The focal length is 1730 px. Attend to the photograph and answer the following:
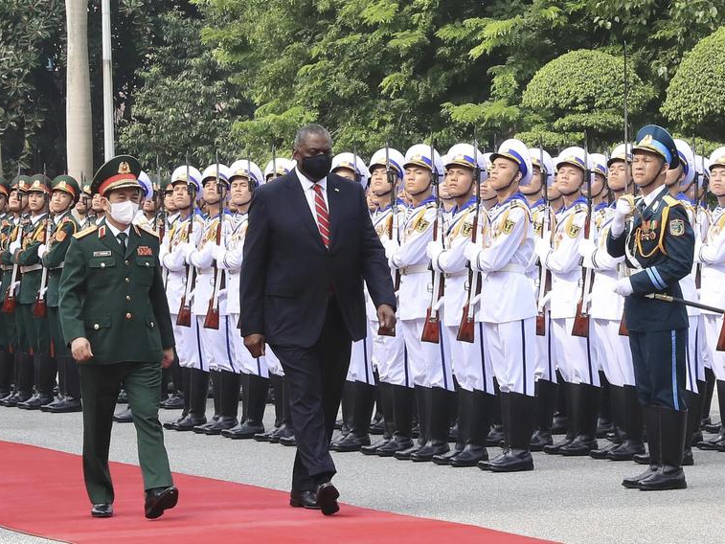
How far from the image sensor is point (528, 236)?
11.2 metres

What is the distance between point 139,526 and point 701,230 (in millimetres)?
5588

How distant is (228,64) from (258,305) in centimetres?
2376

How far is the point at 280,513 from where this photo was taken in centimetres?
905

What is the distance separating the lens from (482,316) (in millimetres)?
11236

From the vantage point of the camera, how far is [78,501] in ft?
31.7

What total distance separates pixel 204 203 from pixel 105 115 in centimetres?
1365

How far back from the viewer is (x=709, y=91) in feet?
66.1

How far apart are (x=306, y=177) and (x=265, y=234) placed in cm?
39

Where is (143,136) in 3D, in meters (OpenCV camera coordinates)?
(-4.50, -2.78, 35.57)

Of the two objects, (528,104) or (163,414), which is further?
(528,104)

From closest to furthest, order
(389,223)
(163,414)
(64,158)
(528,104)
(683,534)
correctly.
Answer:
(683,534) < (389,223) < (163,414) < (528,104) < (64,158)

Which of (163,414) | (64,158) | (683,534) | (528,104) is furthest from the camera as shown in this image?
(64,158)

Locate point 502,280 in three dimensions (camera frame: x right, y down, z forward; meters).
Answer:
(0.90, 0.05, 11.13)

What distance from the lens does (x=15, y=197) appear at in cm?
1645

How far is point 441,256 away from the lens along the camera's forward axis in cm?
1148

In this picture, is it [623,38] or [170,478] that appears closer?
[170,478]

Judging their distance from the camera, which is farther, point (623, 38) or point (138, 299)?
point (623, 38)

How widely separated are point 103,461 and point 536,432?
4218 millimetres

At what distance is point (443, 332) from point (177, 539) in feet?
12.9

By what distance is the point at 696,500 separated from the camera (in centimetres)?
949

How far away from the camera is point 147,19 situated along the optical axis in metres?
38.4

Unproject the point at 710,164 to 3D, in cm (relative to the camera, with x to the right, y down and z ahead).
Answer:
(255, -79, 1270)
